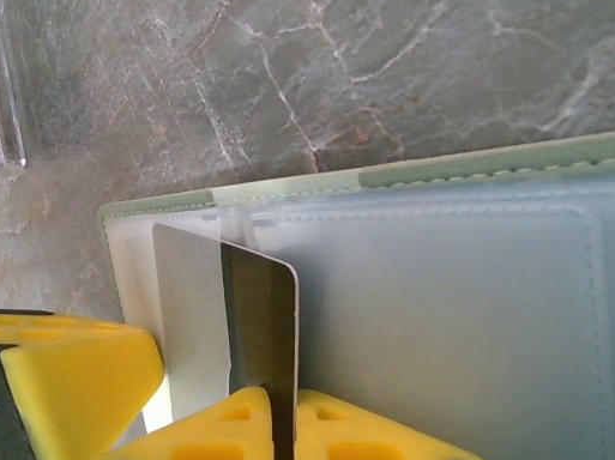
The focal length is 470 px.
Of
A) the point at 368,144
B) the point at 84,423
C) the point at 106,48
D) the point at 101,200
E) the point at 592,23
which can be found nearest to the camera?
the point at 592,23

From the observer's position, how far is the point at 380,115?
3.02 inches

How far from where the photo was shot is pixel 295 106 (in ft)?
0.287

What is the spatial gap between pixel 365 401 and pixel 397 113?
0.053 m

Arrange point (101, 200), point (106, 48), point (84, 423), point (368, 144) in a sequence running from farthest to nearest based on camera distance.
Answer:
point (101, 200) > point (106, 48) > point (84, 423) > point (368, 144)

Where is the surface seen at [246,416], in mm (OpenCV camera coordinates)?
(-11, 32, 80)

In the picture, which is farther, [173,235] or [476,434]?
[173,235]

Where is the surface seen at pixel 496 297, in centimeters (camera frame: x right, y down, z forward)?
(2.7, 1.0, 6.7)

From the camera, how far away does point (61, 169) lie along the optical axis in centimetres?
16.4

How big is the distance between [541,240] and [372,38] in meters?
0.039

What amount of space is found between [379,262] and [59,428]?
0.251ft

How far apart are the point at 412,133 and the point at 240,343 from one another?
0.190 ft

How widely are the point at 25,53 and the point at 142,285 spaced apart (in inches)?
3.73

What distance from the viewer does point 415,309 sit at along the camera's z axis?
7.6 cm

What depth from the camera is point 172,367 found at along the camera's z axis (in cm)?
13.3

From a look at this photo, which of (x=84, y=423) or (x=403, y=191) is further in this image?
(x=84, y=423)

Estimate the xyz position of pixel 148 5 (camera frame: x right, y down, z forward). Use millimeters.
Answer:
(-37, -53, 108)

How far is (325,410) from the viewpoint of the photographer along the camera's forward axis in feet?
0.264

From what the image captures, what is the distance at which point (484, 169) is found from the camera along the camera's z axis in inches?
2.65

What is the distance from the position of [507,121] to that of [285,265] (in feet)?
0.143

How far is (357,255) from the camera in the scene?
0.081 meters

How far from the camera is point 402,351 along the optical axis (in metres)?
0.079
